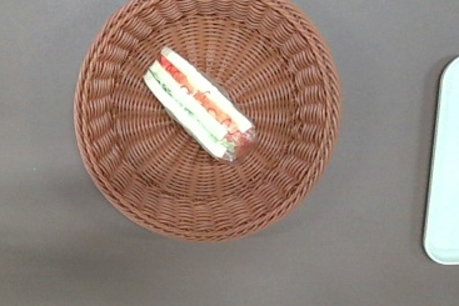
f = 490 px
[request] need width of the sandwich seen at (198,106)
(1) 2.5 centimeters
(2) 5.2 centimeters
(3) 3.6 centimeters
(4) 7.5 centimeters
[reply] (2)
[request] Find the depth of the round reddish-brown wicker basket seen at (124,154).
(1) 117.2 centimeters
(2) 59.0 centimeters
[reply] (2)
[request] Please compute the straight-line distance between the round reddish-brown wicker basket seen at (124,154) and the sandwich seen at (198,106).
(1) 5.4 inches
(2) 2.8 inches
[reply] (1)
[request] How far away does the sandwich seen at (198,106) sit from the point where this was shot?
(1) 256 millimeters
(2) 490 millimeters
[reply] (2)
